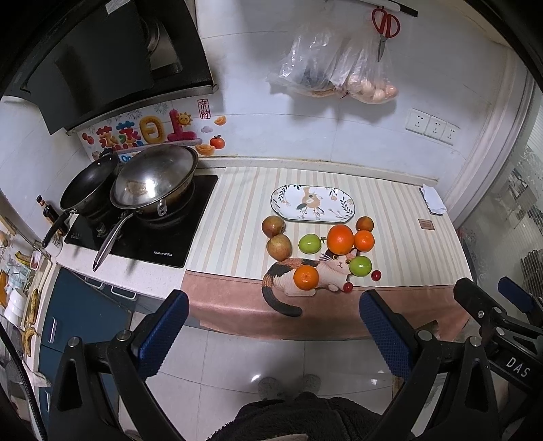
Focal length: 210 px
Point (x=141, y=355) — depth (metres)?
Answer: Point (x=141, y=355) sits about 0.061 m away.
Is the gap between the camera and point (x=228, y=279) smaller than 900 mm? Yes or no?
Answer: yes
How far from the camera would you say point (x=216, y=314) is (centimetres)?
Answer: About 50.8 cm from the camera.
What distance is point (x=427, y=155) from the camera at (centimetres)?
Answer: Estimated at 64.6 cm.
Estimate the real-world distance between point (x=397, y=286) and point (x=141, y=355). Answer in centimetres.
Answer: Looks like 60.5 cm.
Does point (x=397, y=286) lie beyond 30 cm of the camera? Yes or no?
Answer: yes
